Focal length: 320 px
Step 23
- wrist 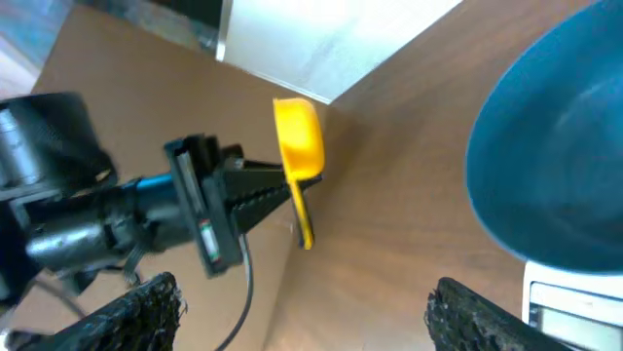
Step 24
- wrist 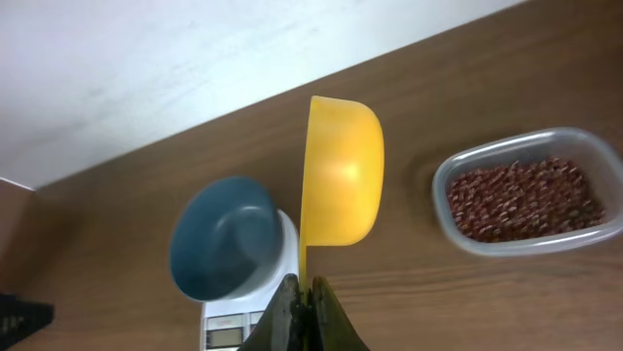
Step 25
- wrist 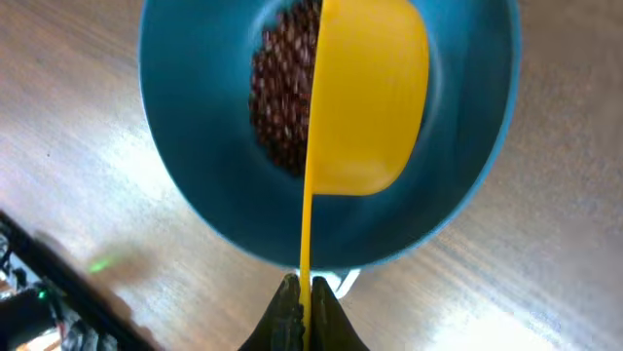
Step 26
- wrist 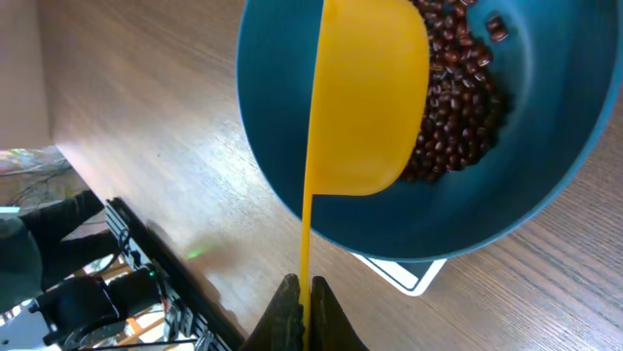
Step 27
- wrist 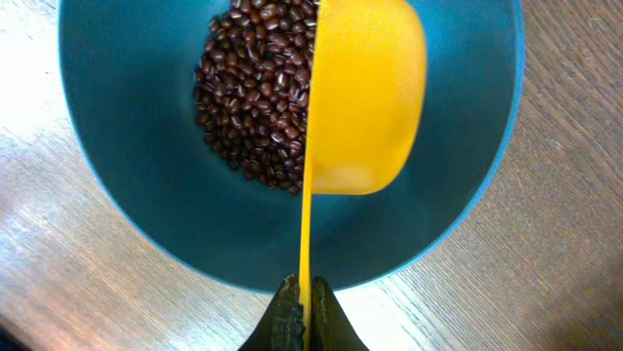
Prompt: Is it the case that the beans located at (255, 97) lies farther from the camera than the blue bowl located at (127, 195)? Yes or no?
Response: yes

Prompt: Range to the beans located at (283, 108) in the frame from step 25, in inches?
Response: 7.7 inches

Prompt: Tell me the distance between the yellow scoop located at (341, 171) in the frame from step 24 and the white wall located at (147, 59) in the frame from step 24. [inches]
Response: 24.3 inches

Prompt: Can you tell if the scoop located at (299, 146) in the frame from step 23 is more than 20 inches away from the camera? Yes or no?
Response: no

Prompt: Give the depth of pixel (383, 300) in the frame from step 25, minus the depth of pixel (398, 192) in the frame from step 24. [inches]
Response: -7.7 inches

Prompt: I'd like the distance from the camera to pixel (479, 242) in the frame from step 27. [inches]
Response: 8.7 inches

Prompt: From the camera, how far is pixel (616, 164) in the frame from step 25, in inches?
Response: 6.8 inches

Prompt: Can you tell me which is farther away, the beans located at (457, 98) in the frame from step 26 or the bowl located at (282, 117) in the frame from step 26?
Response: the bowl

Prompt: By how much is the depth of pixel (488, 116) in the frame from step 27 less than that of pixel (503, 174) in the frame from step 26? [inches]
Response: 1.8 inches

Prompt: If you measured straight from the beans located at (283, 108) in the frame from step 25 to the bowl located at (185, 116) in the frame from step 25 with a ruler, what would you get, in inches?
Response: 2.3 inches

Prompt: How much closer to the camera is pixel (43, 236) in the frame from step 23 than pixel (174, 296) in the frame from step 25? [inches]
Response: 6.0 inches

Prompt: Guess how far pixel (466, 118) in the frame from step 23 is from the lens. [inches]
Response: 16.8 inches

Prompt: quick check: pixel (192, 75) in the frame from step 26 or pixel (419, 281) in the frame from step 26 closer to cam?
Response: pixel (419, 281) in the frame from step 26

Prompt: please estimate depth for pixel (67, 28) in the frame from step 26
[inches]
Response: 23.2 inches

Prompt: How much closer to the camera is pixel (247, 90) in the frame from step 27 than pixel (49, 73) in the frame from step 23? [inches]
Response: 24.9 inches

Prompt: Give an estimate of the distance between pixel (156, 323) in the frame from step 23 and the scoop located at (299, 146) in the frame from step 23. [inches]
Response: 6.0 inches

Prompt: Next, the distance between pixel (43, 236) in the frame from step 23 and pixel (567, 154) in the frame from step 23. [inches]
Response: 15.2 inches

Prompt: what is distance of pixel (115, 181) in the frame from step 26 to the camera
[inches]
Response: 23.7 inches

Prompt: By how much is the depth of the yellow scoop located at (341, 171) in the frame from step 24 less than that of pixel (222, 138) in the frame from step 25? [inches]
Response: 4.2 inches

